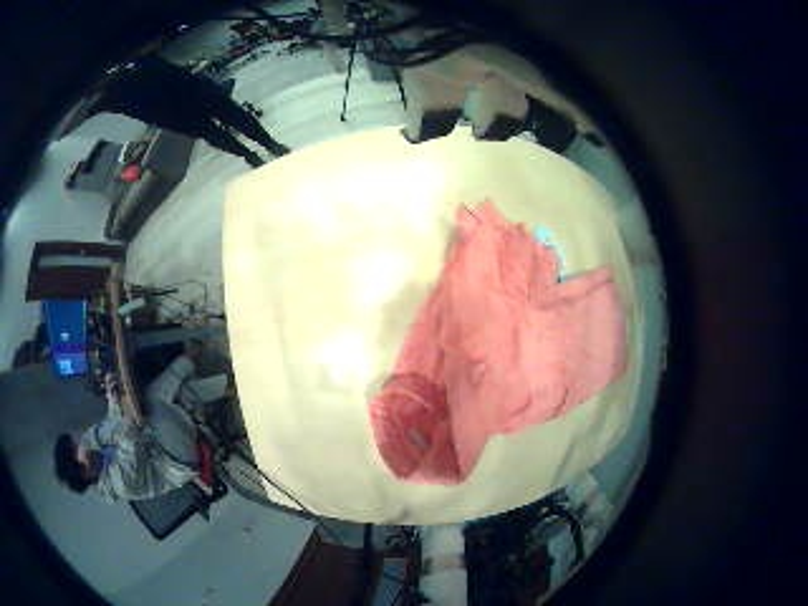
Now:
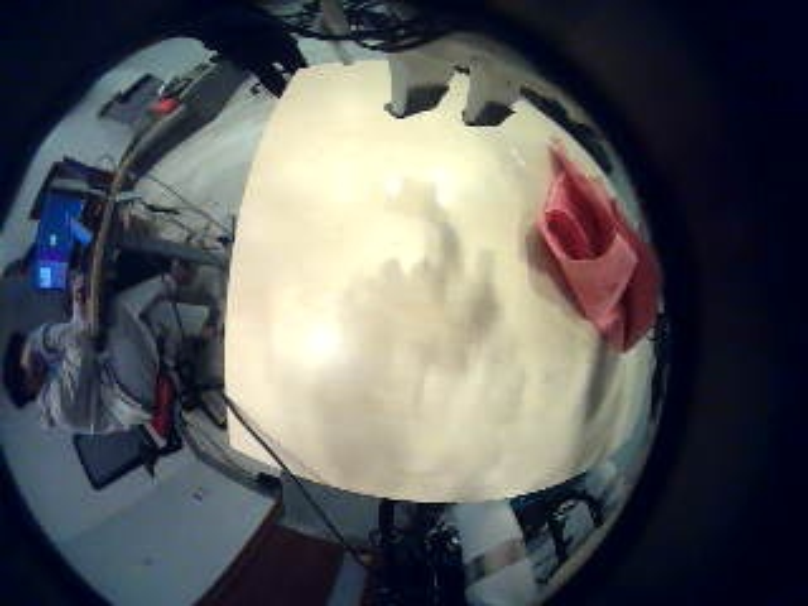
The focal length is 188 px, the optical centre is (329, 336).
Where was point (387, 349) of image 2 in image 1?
[335, 458]
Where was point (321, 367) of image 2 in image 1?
[306, 465]
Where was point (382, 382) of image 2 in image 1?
[337, 471]
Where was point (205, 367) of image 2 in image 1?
[233, 421]
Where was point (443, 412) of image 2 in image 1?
[373, 484]
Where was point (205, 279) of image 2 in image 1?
[217, 346]
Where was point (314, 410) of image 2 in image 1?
[308, 482]
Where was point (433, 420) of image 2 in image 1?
[369, 487]
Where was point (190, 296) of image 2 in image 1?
[209, 365]
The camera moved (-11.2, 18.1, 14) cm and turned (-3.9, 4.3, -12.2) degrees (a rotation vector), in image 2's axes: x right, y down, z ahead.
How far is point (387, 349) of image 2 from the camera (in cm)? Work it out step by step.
Same point in image 1: (335, 458)
Lens distortion: too large to triangulate
Estimated depth ≈ 17.3 cm
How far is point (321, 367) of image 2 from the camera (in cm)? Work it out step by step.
Same point in image 1: (306, 465)
Lens distortion: too large to triangulate
Estimated depth ≈ 19.3 cm
